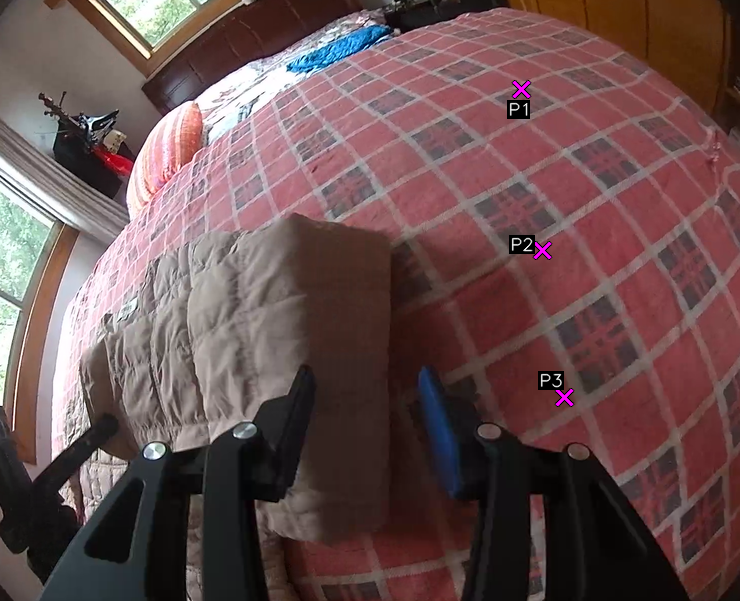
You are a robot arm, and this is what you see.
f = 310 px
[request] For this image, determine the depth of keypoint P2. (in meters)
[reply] 0.151 m
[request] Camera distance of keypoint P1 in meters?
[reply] 0.201 m
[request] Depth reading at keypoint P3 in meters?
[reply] 0.121 m
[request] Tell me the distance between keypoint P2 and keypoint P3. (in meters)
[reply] 0.080 m
